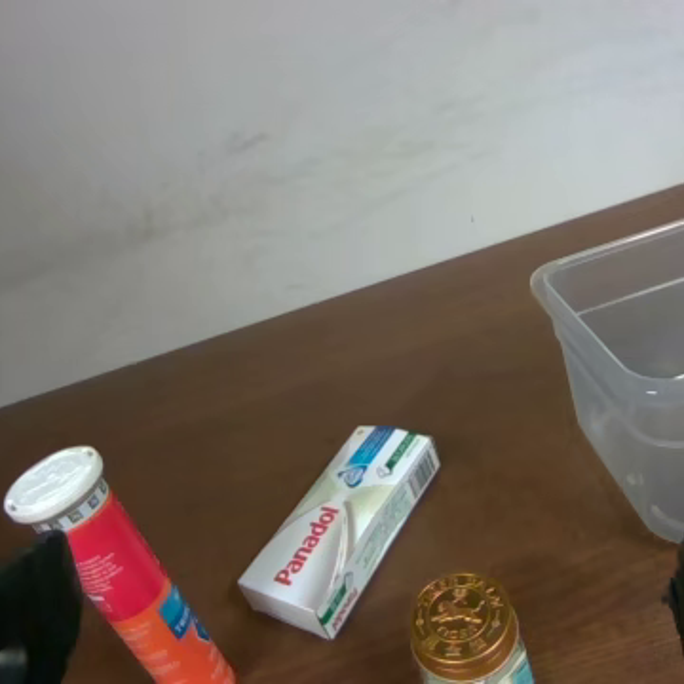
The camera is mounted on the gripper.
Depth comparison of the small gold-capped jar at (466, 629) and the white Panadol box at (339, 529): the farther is the white Panadol box.
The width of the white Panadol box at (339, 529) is 5.3 cm.
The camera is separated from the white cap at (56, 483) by 20.2 cm.
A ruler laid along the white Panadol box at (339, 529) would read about 12.0 cm.
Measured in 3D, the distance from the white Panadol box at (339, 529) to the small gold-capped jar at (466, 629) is 10.8 cm.
